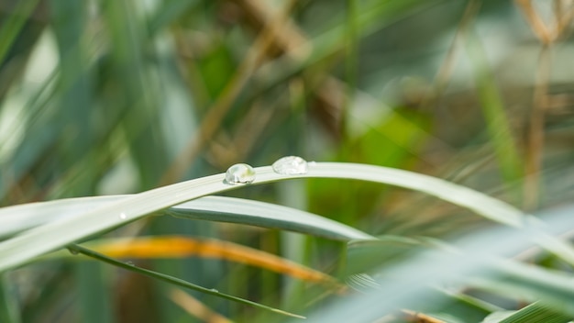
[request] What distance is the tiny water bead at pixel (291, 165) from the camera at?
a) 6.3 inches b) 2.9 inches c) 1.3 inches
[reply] a
